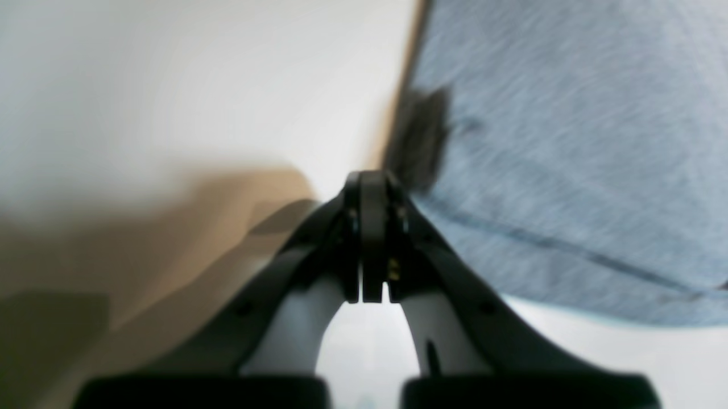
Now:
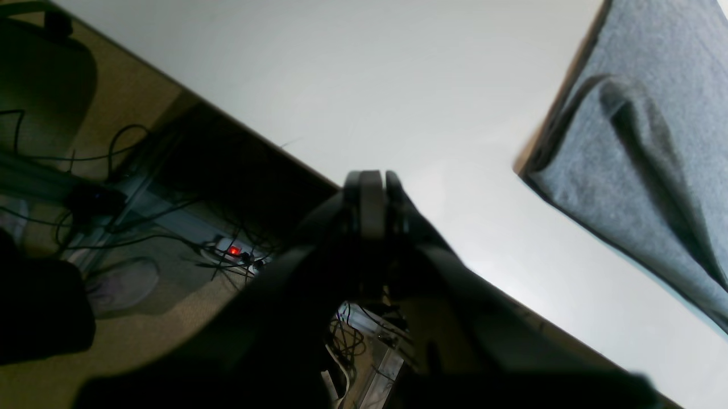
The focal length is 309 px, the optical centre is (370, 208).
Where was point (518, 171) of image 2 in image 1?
hidden
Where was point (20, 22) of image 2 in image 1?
out of view
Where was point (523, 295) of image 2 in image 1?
out of view
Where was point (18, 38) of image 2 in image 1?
out of view
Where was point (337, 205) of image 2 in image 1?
on the gripper
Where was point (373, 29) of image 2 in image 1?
out of view
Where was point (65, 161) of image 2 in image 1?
out of view
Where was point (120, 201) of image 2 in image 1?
out of view
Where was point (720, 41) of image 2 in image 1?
out of view
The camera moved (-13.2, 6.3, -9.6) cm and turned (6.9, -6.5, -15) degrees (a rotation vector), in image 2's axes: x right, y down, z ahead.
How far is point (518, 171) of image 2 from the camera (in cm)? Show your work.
In image 1: hidden, so can't triangulate
Estimated depth: about 22.8 cm
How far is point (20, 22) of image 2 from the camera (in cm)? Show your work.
In image 1: out of view, so can't triangulate
Estimated depth: about 84.8 cm
